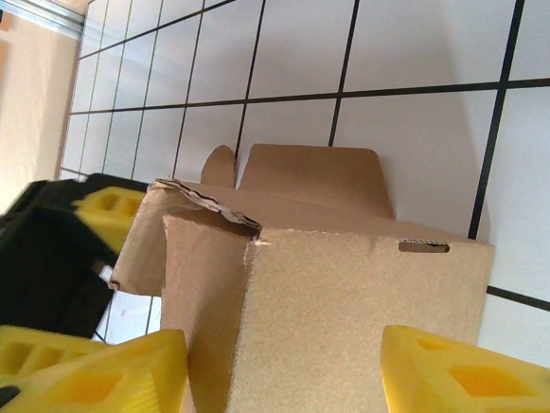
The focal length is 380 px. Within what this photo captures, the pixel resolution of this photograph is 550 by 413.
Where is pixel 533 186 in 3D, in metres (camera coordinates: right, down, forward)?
(0.119, -0.009, 0.171)

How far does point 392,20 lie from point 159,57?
12.25 inches

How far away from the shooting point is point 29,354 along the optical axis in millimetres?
128

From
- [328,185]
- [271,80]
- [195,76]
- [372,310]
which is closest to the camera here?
[372,310]

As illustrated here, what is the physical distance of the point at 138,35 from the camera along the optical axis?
0.50 metres

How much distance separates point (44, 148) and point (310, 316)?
82.1 centimetres

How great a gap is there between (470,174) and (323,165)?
3.68 inches

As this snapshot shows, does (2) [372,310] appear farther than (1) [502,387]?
Yes

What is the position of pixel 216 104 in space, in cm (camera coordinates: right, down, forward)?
(-5.6, -9.6, 35.5)

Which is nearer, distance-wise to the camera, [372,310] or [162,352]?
[162,352]

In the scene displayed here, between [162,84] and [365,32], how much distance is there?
273 mm

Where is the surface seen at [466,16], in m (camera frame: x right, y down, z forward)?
(0.103, -0.102, 0.200)

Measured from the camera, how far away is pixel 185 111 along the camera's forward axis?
396mm

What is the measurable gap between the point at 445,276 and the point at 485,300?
2.23 inches

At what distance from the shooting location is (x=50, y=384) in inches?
2.58

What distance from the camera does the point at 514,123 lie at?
179 mm

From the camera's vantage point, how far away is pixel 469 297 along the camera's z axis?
0.535ft

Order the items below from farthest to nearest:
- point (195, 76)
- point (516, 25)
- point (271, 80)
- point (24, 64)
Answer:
point (24, 64) > point (195, 76) > point (271, 80) > point (516, 25)

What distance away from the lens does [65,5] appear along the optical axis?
69.8 centimetres

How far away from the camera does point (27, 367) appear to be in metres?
0.13

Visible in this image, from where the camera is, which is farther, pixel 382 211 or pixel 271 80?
pixel 271 80

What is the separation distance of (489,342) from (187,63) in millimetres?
370

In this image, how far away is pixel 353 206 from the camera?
234mm
